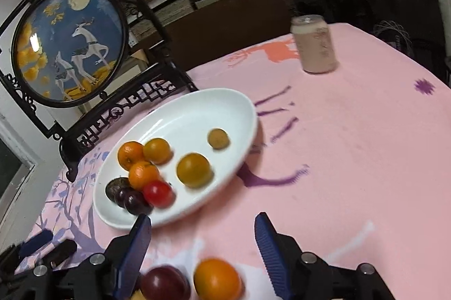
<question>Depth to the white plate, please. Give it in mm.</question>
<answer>354 mm.</answer>
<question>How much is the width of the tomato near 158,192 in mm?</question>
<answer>31 mm.</answer>
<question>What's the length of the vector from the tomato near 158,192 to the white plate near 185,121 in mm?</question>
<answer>167 mm.</answer>
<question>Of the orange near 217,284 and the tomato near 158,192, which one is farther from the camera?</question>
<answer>The tomato.</answer>
